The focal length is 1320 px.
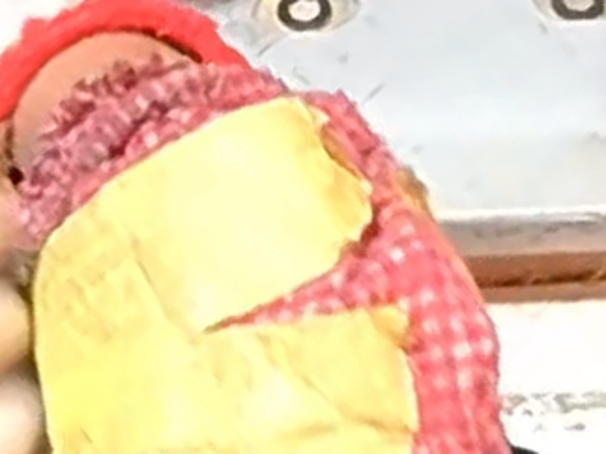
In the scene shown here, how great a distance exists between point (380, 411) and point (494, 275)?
0.602 feet

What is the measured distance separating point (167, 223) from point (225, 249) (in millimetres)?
11

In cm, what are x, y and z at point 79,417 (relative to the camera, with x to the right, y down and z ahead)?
(-3.4, 2.9, 21.3)

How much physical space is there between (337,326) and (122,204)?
0.04m

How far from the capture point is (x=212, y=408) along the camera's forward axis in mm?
197

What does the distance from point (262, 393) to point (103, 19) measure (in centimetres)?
8.8

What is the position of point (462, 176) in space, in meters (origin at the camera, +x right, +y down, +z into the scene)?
(0.039, -0.012, 0.326)

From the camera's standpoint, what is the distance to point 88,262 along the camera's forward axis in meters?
0.21

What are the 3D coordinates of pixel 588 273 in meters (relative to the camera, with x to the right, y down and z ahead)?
(0.080, 0.013, 0.368)

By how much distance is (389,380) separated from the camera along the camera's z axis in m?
0.20

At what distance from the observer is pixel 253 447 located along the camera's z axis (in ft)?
0.64

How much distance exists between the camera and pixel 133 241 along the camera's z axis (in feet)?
0.68

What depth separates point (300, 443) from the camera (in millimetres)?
194

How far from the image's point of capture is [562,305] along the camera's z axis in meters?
0.36

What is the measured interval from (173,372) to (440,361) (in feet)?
0.13

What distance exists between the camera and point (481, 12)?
0.35 metres

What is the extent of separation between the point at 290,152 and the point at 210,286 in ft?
0.08

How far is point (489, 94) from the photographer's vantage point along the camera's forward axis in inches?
13.34
